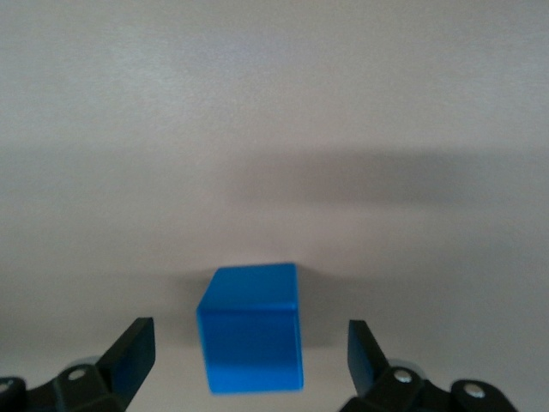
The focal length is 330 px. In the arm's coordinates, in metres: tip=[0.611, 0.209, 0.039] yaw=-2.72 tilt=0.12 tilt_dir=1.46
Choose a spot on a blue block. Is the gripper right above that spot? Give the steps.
Blue block: at (251, 328)
Where the gripper would land: (254, 328)
Gap right in the image ≈ -0.001 m
Gap up in the image ≈ 0.002 m
Image right, in the arm's axes = (cos(yaw), sin(yaw)) = (cos(-2.72), sin(-2.72)) = (-0.912, -0.409)
Image up, in the arm's axes = (-sin(yaw), cos(yaw)) = (0.409, -0.912)
Move = gap right · image right + gap up · image up = -0.001 · (-0.912, -0.409) + 0.002 · (0.409, -0.912) = (0.002, -0.001) m
New position = tip + move = (0.611, 0.209) + (0.002, -0.001) = (0.613, 0.208) m
Distance to move = √(0.002² + (-0.001)²) = 0.002 m
Lined up (within 0.02 m)? 0.002 < 0.02, so yes
